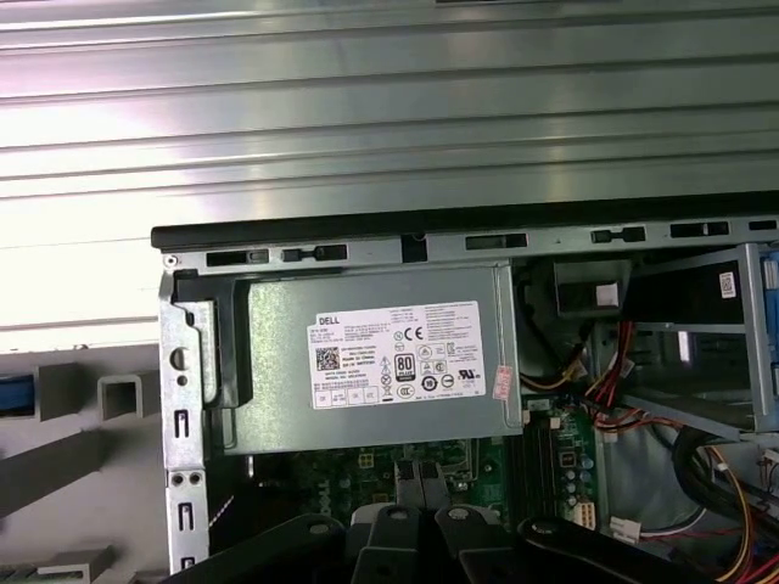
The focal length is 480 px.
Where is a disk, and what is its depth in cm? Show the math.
Location: (13, 394)
Opposite edges: (17, 376), (17, 416)
Apparent size = 416 - 376 = 40 px
Actual size ~ 2.6 cm
Depth = focal length * actual size / apparent size = 480 * 2.6 / 40 = 31.2 cm
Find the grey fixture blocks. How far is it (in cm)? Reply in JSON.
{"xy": [61, 389], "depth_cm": 34.3}
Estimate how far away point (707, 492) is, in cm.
31.9
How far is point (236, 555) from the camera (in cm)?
9.0
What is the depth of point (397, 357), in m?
0.21
